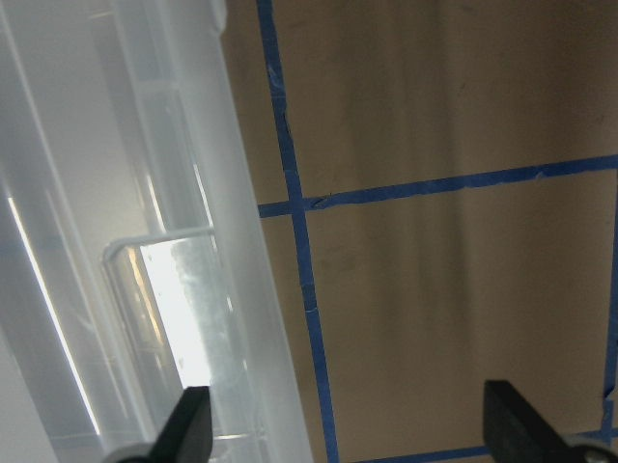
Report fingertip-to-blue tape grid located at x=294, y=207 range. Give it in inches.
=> Roughly 7.3 inches.
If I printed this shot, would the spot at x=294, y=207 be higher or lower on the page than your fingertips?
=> Higher.
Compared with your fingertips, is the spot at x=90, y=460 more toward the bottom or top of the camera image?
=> Bottom.
